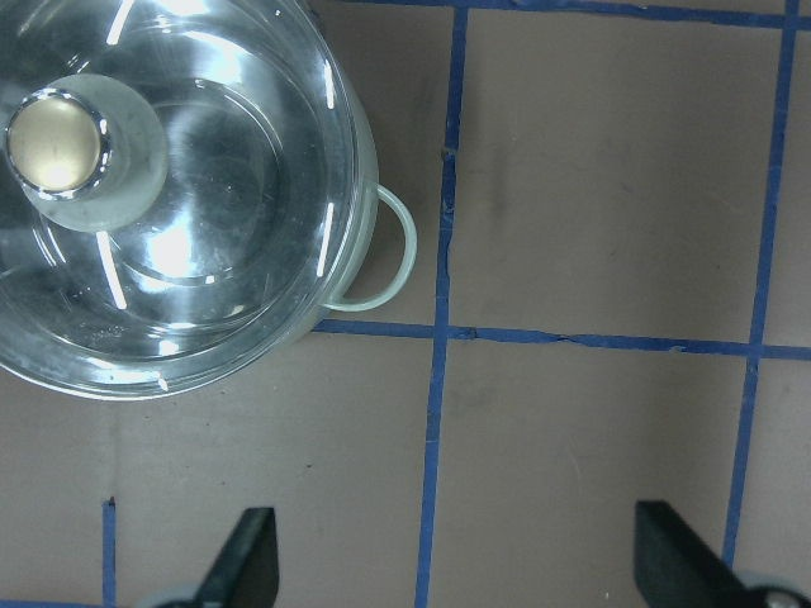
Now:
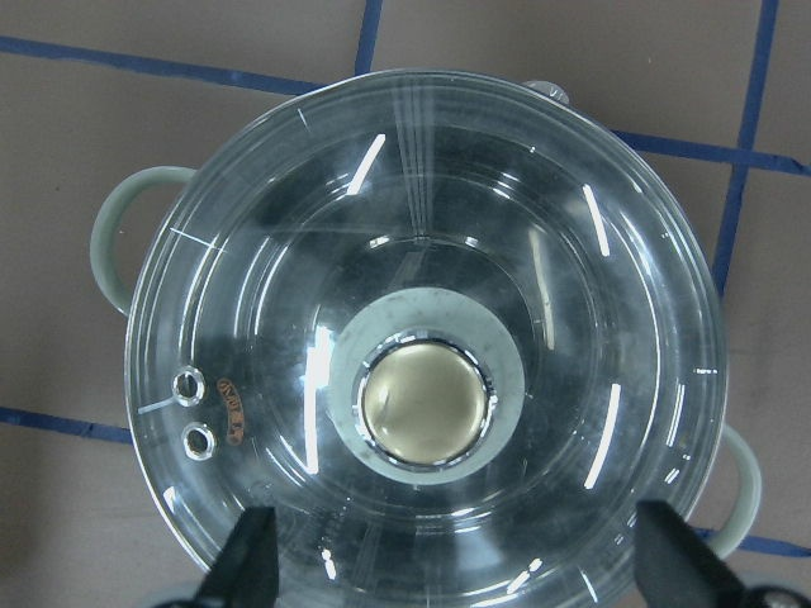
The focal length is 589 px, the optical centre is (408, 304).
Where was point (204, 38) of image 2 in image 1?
out of view
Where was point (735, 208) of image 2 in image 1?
[461, 46]
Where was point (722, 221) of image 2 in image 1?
[451, 58]
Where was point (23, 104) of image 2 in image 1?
out of view
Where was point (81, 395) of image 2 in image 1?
out of view
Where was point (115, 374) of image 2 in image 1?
out of view
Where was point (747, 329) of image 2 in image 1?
[483, 152]
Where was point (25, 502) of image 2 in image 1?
out of view
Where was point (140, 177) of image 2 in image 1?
out of view
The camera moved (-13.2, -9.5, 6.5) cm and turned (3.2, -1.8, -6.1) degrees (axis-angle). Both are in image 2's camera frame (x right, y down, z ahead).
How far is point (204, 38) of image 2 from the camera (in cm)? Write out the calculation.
Same point in image 1: out of view, so can't triangulate
Estimated depth ≈ 36.9 cm
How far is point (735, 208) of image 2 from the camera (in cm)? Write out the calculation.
Same point in image 1: (461, 46)
Lens distortion: small
With the camera's turn undone = (461, 46) rotated by (-3.2, 1.8, 6.1) degrees = (503, 91)
Disparity in x = 503 - 735 = -232 px
Pixels from centre = 503 - 408 = 95 px
Depth = (focal length × move right - pixels from centre × move ahead) / disparity = (589 × (-13.2) - 95 × 6.5) / (-232) = (-7774.8 - 617.5) / (-232) = -8392.3 / (-232) = 36.2 cm
